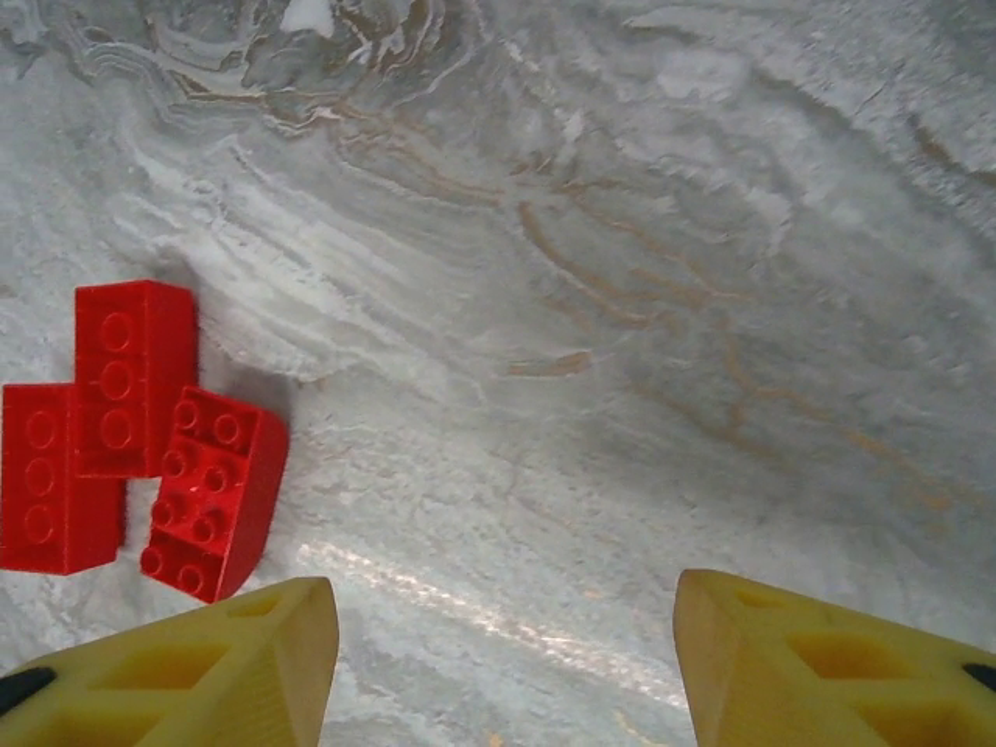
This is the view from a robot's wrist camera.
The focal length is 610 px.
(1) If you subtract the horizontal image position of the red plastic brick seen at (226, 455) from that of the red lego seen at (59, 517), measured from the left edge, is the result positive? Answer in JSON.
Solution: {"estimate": "no"}
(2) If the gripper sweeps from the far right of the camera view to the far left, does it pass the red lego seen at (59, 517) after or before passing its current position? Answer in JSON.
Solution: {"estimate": "after"}
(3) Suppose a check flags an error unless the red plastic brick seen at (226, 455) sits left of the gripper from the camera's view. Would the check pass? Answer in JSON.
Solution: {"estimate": "yes"}
